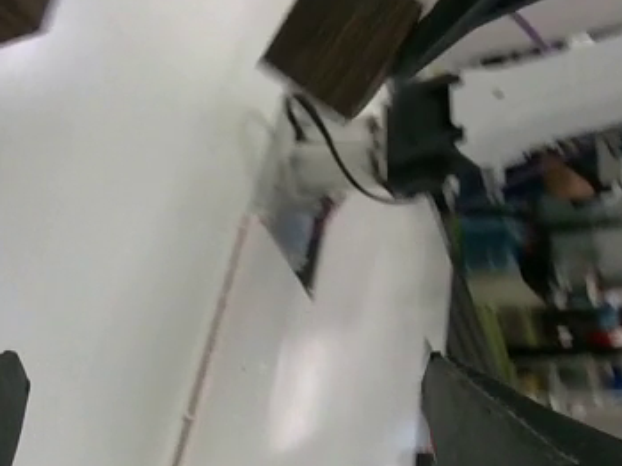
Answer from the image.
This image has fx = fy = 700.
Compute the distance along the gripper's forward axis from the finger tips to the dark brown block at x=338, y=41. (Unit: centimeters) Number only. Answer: 8.0
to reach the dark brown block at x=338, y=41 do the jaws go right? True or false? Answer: True.
